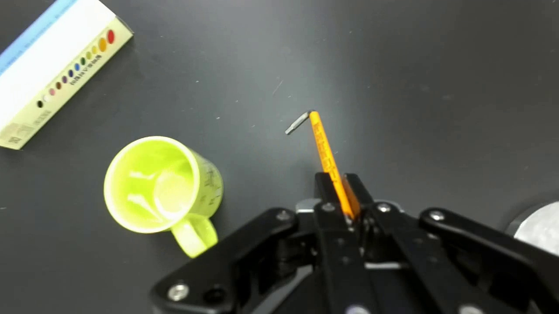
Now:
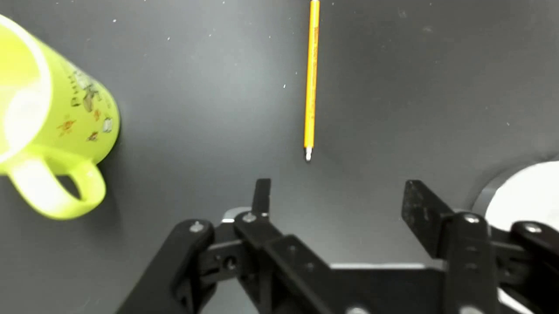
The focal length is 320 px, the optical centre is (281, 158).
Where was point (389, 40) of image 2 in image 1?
[416, 109]
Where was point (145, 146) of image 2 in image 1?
[240, 203]
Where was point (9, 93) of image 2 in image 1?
[156, 174]
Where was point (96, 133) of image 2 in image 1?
[213, 199]
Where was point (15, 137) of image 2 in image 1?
[159, 203]
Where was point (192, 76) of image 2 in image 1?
[269, 150]
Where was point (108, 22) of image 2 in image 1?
[213, 119]
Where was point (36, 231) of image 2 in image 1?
[172, 266]
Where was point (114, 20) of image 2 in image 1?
[218, 117]
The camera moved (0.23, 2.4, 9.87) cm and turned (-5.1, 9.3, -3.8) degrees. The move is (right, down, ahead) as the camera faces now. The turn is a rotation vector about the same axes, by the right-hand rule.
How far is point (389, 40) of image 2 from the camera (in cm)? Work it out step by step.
In image 1: (416, 109)
Lens distortion: small
Without the rotation = (416, 109) rotated by (5.1, -9.3, 3.8) degrees = (364, 90)
Disparity in y = 90 − 40 = 50 px
Pixels from centre = 90 − 158 = -68 px
Depth = (focal length × move down − pixels from centre × move ahead) ÷ disparity = (320 × 2.4 − (-68) × 9.87) ÷ 50 = (768 − (-671.16)) ÷ 50 = 1439.16 ÷ 50 = 28.8 cm
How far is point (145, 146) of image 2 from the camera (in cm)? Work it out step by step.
In image 1: (240, 203)
Lens distortion: small
Without the rotation = (240, 203) rotated by (5.1, -9.3, 3.8) degrees = (184, 171)
Disparity in x = 184 − 145 = 39 px
Pixels from centre = 184 − 281 = -97 px
Depth = (focal length × move right − pixels from centre × move ahead) ÷ disparity = (320 × 0.23 − (-97) × 9.87) ÷ 39 = (73.6 − (-957.39)) ÷ 39 = 1030.99 ÷ 39 = 26.4 cm
